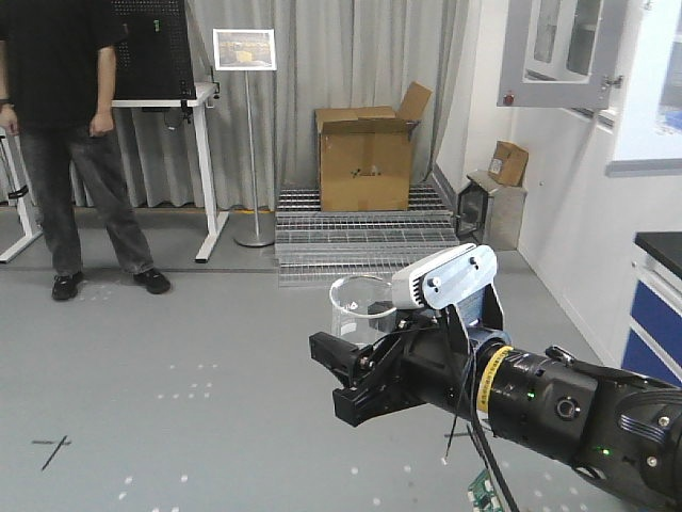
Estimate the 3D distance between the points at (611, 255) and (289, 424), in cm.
133.9
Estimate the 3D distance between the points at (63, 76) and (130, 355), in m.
1.17
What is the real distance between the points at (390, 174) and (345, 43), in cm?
92.9
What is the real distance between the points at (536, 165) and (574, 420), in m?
2.60
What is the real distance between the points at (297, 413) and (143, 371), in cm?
66.1
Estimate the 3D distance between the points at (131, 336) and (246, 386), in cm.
65.8
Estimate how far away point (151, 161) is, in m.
3.32
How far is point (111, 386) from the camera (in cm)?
195.8
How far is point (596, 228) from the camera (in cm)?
208.1
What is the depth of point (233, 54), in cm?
273.4
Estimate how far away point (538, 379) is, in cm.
31.3
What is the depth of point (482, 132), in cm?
325.2
